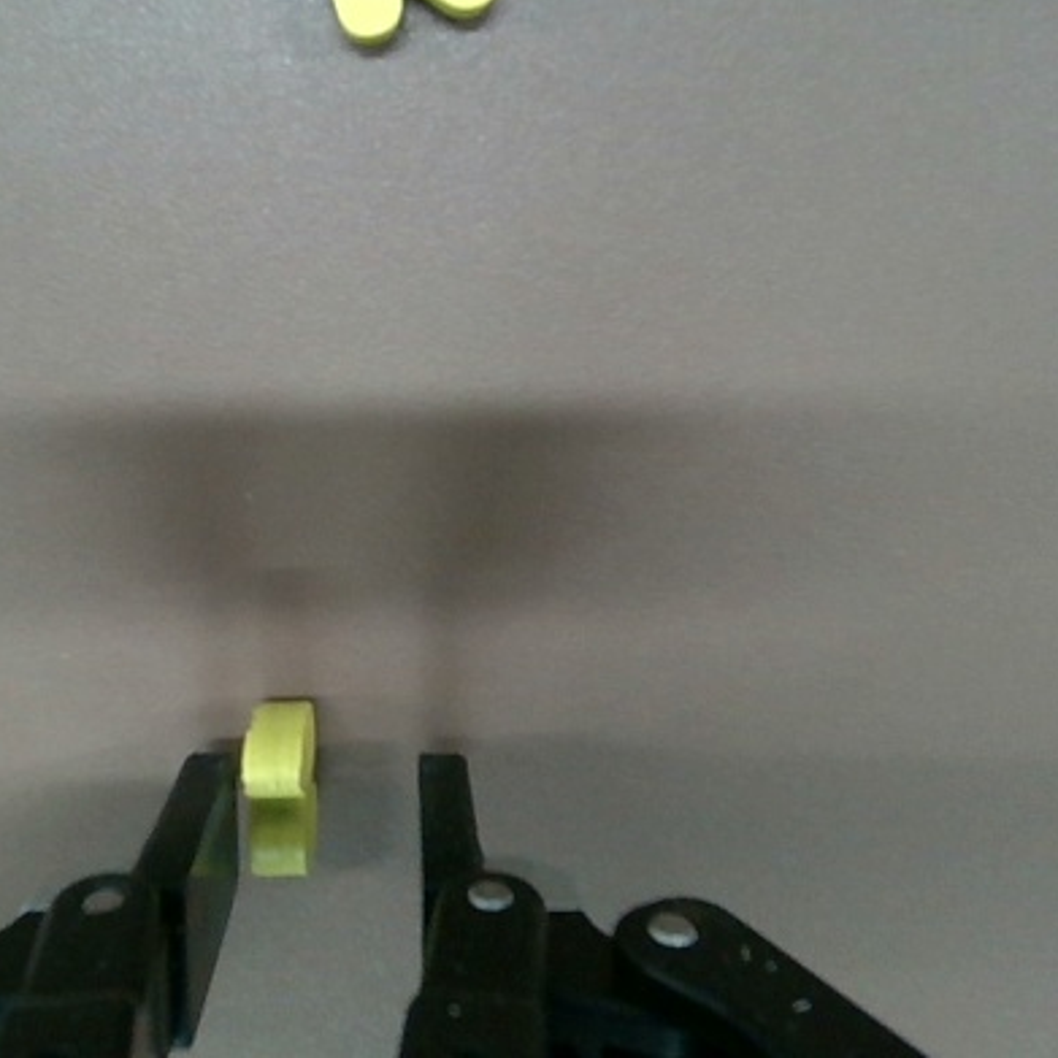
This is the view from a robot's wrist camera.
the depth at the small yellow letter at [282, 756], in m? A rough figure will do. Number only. 0.15
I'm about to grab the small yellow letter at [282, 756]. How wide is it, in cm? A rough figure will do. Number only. 1
